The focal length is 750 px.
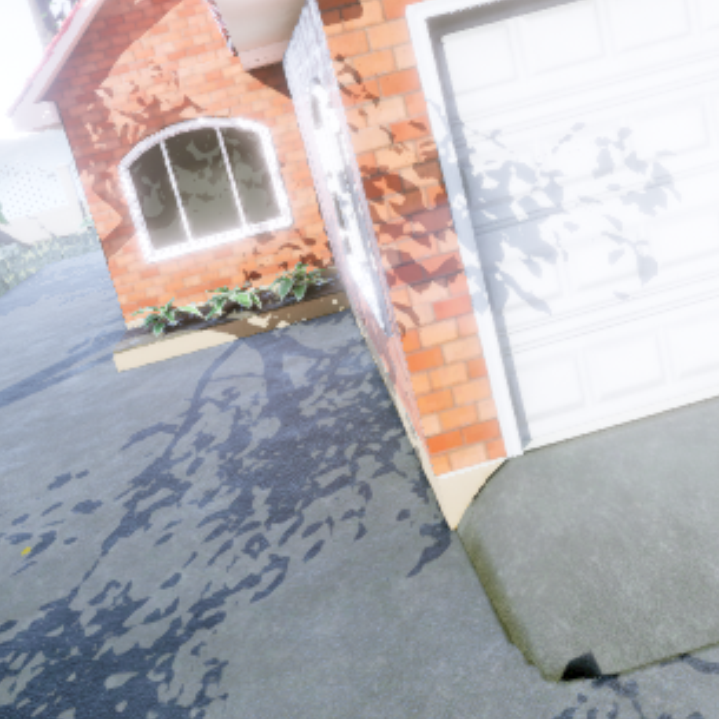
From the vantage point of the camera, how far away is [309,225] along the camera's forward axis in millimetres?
9875

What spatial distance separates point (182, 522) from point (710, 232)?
12.8 ft

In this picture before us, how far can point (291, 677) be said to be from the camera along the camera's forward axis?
385cm

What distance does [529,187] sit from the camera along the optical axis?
162 inches

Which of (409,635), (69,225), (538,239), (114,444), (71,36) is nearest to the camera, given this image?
(409,635)

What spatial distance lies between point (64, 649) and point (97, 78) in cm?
699

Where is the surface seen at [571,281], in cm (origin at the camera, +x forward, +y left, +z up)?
(433, -120, 47)

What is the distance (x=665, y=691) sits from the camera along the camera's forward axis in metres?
3.28

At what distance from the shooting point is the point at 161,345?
9155 millimetres

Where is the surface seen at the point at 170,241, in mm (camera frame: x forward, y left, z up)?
(9745, 2500, 1603)

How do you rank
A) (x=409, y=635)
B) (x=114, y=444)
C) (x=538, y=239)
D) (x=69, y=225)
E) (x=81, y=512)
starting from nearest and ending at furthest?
(x=409, y=635) → (x=538, y=239) → (x=81, y=512) → (x=114, y=444) → (x=69, y=225)

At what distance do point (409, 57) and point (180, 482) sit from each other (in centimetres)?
377

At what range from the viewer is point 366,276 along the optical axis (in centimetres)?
571

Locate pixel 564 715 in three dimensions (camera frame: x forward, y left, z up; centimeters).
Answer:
(330, -80, -136)

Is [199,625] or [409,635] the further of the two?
[199,625]

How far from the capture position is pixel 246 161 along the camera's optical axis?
9531mm

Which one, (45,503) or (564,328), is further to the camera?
(45,503)

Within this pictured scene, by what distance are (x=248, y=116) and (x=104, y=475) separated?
500 cm

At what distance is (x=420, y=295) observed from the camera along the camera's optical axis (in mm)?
4125

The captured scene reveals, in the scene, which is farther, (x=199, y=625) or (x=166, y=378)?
(x=166, y=378)

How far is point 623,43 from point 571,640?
2971 millimetres

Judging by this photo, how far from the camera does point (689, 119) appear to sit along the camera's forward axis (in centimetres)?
411

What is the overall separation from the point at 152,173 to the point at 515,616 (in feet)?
24.6
